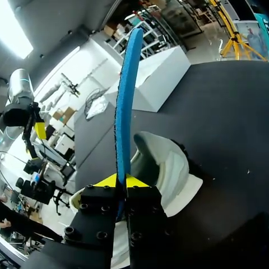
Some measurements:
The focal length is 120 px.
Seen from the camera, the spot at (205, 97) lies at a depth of 0.255 m.
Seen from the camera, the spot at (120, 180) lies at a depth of 0.101 m.
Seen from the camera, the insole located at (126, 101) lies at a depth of 0.081 m.
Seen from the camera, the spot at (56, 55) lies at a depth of 3.066 m.
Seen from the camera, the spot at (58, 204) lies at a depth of 1.821 m.
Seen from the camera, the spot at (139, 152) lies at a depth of 0.156 m.
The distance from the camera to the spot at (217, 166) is 0.153 m.
